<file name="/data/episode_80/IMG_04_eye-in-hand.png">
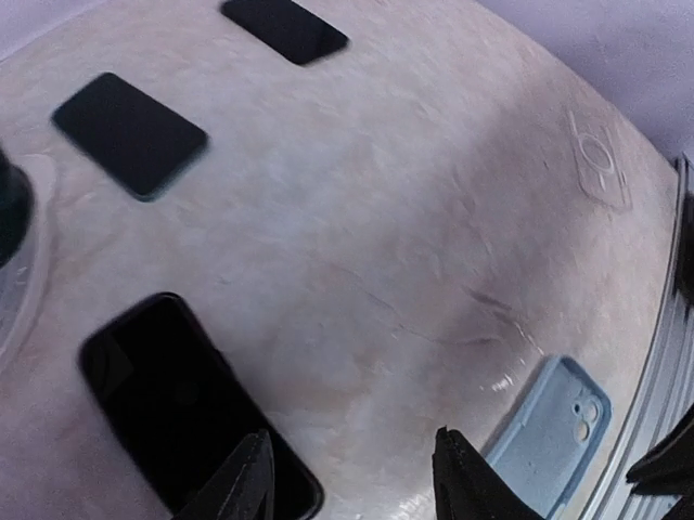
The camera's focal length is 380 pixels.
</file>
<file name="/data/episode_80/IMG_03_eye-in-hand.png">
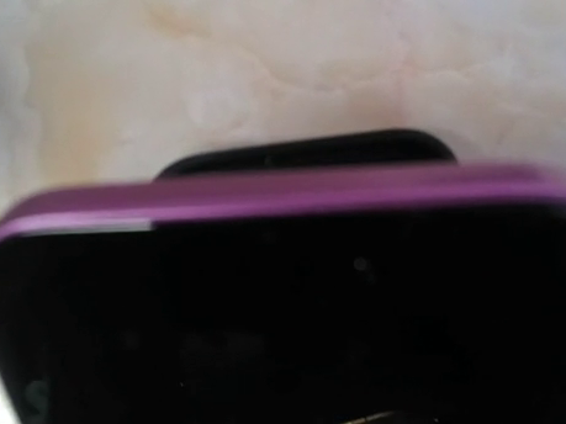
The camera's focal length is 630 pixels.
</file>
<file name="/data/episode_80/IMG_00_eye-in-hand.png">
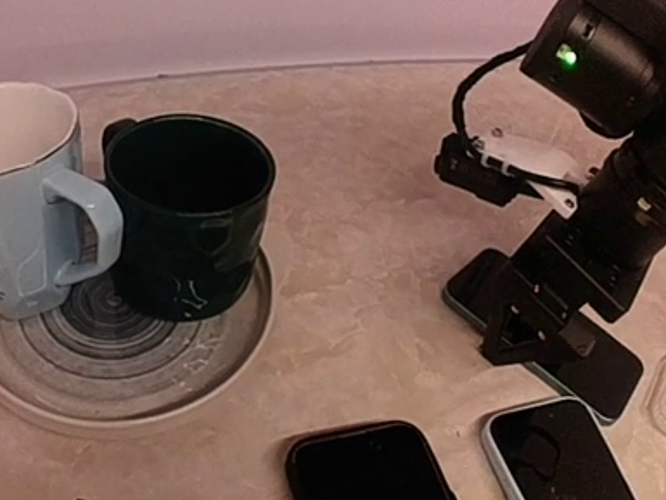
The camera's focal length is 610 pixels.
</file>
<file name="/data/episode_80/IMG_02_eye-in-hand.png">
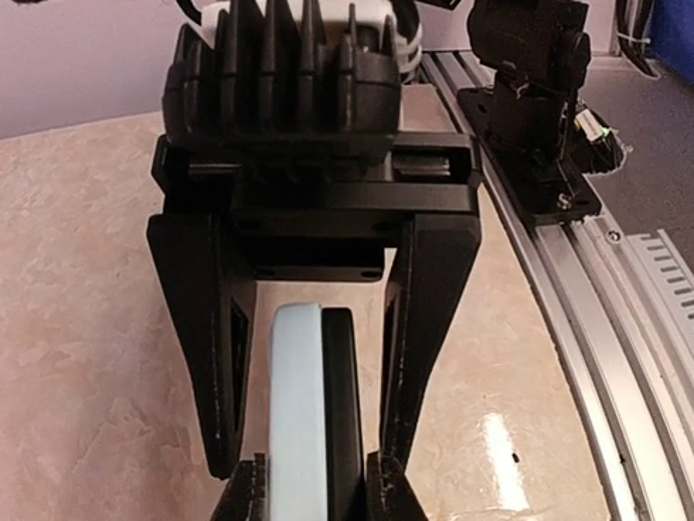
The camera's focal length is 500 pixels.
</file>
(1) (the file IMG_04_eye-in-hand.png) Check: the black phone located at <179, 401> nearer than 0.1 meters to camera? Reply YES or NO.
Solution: NO
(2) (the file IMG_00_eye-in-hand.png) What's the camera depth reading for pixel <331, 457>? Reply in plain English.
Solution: Seen from the camera, pixel <331, 457> lies at a depth of 0.295 meters.
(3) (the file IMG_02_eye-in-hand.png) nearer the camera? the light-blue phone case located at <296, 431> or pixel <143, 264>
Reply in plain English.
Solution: Between pixel <143, 264> and the light-blue phone case located at <296, 431>, the nearer to the camera turns out to be the light-blue phone case located at <296, 431>.
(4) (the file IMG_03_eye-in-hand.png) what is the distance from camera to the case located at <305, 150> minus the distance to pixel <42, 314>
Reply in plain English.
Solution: Depth-wise, the case located at <305, 150> exceeds pixel <42, 314> by 0.088 meters.
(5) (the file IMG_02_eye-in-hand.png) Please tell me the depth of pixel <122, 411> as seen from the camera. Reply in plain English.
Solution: From the look of it, pixel <122, 411> is 0.260 meters from the camera.
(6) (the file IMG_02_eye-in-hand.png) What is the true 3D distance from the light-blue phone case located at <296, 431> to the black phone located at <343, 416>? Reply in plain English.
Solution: The distance separating the light-blue phone case located at <296, 431> and the black phone located at <343, 416> is roughly 0.010 meters.
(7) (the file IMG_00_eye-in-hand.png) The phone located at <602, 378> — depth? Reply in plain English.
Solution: The depth at the phone located at <602, 378> is 0.371 meters.
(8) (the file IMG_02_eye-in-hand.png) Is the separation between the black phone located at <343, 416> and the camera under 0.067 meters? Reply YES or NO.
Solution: NO
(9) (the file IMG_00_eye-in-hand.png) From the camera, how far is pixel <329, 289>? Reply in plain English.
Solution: The distance between the camera and pixel <329, 289> comes out to 0.393 meters.
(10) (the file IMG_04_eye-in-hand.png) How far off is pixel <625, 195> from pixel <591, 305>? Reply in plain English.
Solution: Straight-line distance, pixel <591, 305> to pixel <625, 195>: 0.186 meters.
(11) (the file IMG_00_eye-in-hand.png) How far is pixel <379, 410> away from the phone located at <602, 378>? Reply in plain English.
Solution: Pixel <379, 410> and the phone located at <602, 378> sit about 0.156 meters from each other.
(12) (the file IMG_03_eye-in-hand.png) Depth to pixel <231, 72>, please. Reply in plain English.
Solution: Pixel <231, 72> lies at roughly 0.157 meters from the camera.
